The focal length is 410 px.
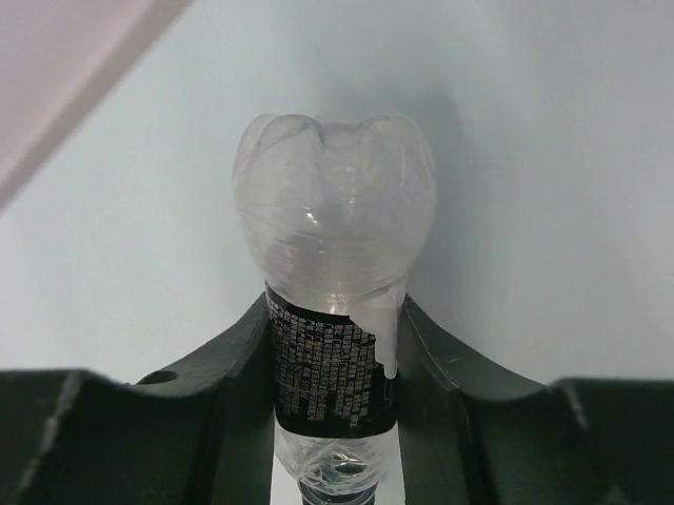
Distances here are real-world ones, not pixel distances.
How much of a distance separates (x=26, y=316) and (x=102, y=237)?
0.402ft

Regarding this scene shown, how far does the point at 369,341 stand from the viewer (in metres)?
0.110

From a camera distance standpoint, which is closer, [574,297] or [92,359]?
[574,297]

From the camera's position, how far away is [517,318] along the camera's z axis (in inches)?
5.60

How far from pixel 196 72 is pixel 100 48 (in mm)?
86

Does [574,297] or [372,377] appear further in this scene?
[574,297]

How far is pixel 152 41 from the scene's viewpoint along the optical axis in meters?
0.223

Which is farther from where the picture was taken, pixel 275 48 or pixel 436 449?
pixel 275 48

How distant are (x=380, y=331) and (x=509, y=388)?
0.162 feet

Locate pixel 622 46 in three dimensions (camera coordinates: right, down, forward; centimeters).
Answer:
(8.4, -6.2, 12.1)

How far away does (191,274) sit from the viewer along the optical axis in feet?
0.716

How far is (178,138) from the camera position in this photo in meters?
0.214

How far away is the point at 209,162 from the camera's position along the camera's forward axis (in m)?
0.205

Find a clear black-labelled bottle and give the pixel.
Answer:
[335,209]

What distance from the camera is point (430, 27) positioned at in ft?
0.484

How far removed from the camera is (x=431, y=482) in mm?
86

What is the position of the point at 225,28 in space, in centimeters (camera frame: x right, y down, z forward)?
(-5.5, -10.7, 19.3)

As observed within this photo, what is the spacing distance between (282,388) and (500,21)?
137 millimetres
